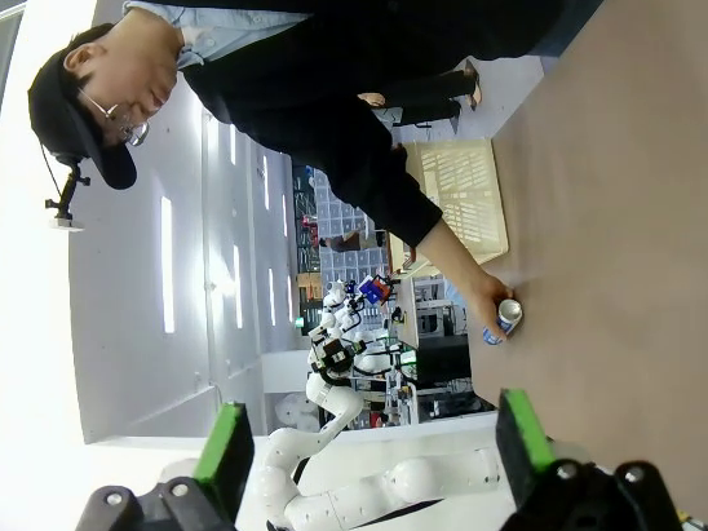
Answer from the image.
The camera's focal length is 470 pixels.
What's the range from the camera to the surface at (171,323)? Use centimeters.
321 centimeters
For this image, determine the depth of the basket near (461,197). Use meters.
0.90 meters
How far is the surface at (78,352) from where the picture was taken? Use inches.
81 inches
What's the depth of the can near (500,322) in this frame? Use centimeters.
88 centimeters
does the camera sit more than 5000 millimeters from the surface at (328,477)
no
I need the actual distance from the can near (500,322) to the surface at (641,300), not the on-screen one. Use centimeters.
42 centimeters
